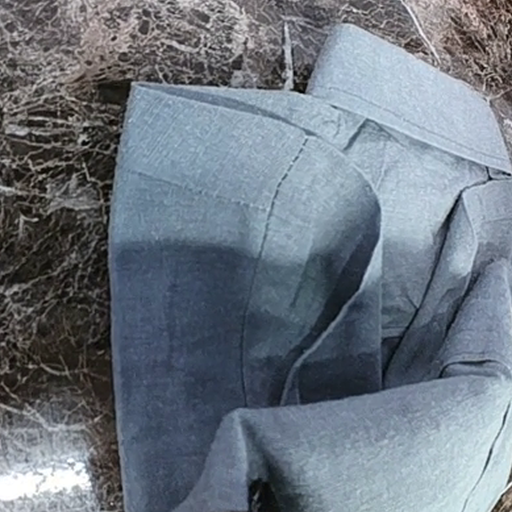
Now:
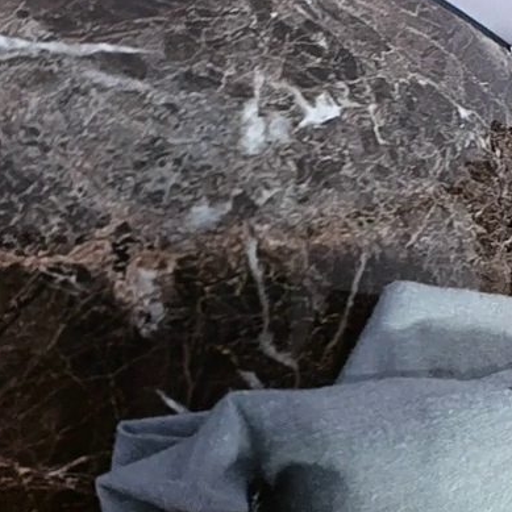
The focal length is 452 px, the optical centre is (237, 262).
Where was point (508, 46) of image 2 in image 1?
out of view
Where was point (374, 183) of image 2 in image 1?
out of view
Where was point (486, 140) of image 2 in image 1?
out of view
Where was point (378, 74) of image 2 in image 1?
out of view
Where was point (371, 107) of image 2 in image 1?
out of view
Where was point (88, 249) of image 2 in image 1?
out of view
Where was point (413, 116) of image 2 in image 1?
out of view
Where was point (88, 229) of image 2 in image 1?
out of view
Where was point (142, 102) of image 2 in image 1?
out of view
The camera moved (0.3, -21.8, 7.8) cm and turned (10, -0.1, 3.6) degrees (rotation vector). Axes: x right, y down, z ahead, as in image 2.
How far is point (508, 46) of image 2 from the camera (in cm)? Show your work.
Same point in image 1: out of view, so can't triangulate
Estimated depth: about 27.6 cm
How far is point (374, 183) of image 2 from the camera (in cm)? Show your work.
Same point in image 1: out of view, so can't triangulate
Estimated depth: about 14.7 cm
